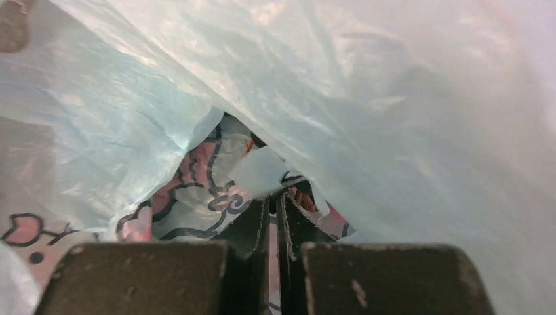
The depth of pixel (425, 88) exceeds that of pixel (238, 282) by 12 cm.
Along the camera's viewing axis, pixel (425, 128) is 17 cm out.
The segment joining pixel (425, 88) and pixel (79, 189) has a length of 21 cm.
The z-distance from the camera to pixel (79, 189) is 17 cm.
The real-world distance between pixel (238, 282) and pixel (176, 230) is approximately 14 cm.
